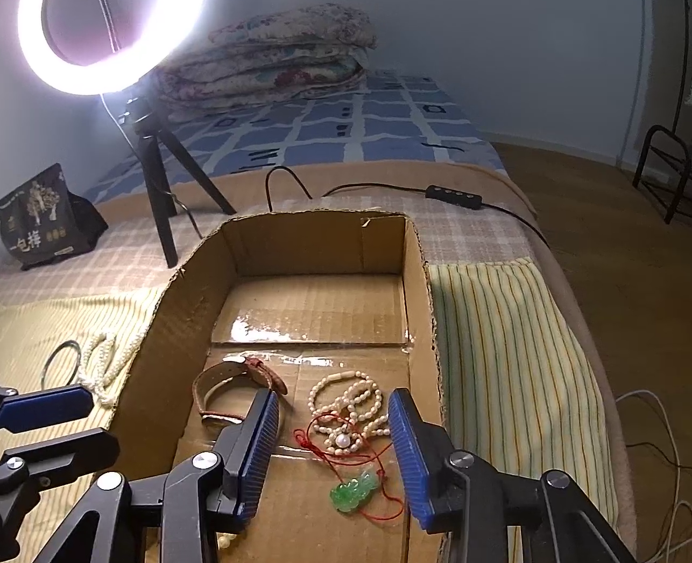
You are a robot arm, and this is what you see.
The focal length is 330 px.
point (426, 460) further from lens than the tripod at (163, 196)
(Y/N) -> N
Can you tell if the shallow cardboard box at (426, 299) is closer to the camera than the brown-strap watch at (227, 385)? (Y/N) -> Y
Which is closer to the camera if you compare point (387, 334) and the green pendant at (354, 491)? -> green pendant at (354, 491)
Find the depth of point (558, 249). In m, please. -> 0.832
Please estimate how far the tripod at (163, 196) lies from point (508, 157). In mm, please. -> 1418
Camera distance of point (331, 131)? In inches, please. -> 26.3
